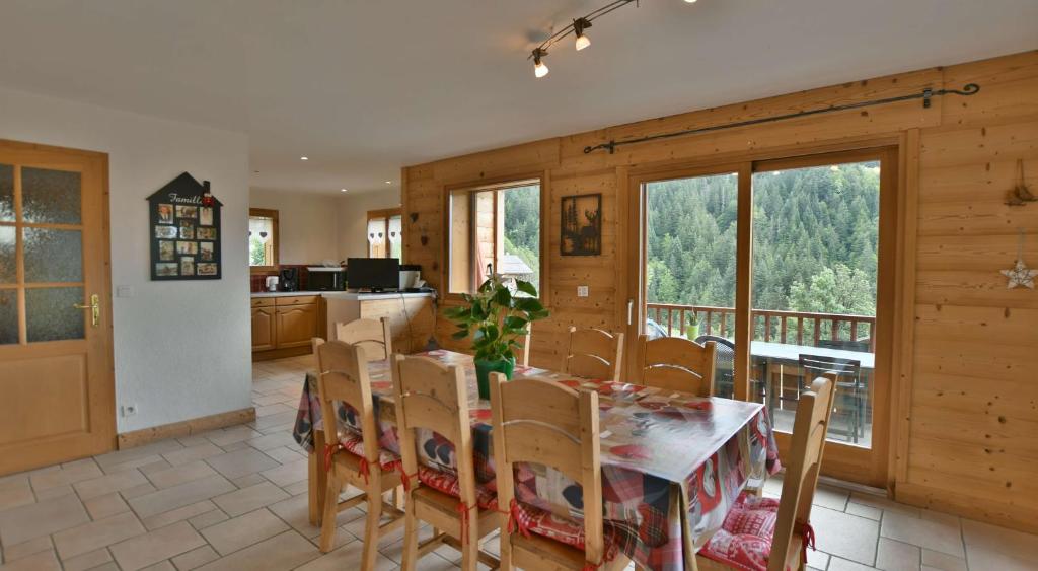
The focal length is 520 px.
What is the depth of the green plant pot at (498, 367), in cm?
226.2
